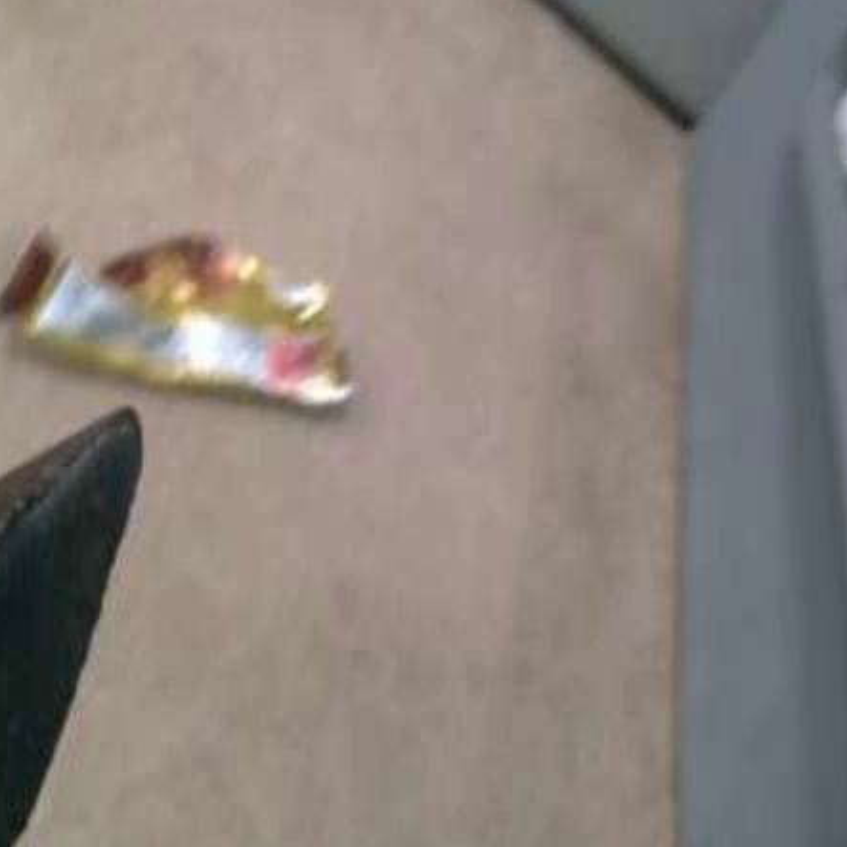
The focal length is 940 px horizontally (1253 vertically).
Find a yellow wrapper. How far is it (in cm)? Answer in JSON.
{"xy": [180, 324], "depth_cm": 59.1}
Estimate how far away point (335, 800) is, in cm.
52.2
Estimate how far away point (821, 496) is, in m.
0.587
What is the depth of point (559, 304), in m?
0.855
